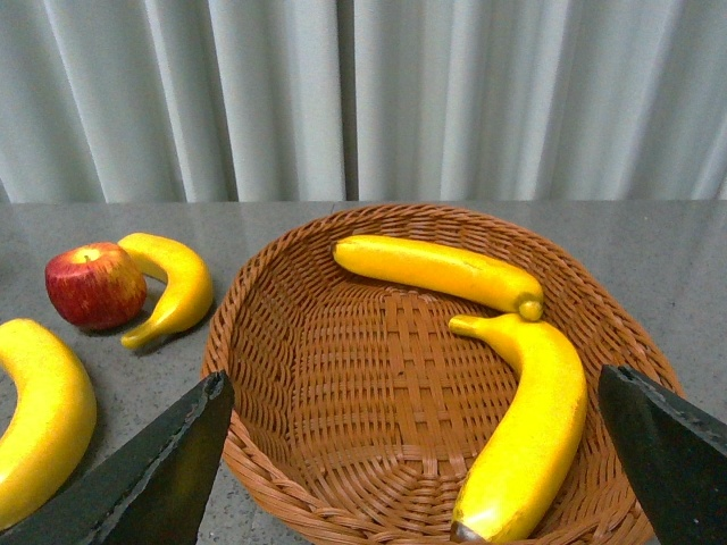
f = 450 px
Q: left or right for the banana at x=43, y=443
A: left
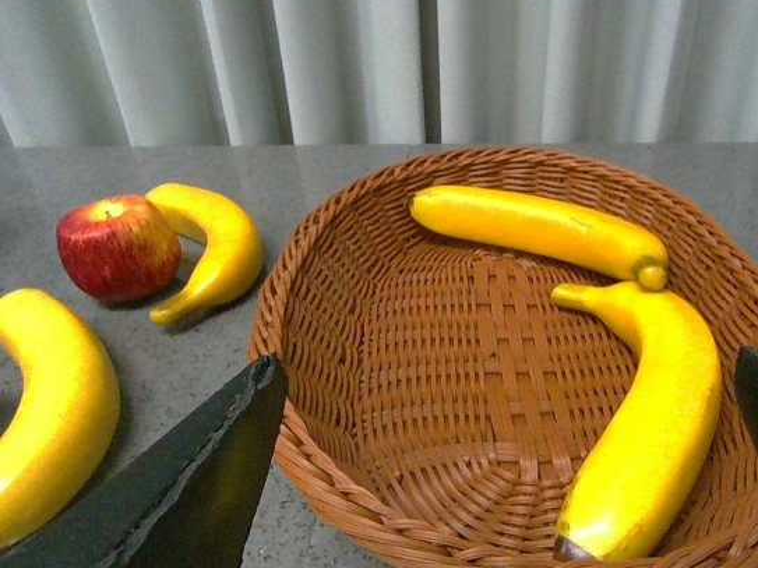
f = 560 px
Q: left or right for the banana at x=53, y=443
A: left
